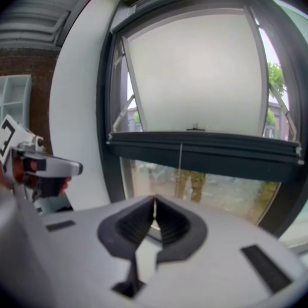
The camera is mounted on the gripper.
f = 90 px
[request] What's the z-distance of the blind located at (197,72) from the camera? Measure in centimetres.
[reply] about 35.5 centimetres
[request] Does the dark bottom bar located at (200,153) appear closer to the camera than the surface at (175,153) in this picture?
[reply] yes
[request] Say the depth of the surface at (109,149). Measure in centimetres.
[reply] about 50.4 centimetres
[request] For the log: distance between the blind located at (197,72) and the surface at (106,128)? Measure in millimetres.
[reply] about 585 millimetres
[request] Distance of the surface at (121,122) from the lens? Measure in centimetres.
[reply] about 57.6 centimetres
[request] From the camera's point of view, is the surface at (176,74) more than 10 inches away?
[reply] yes
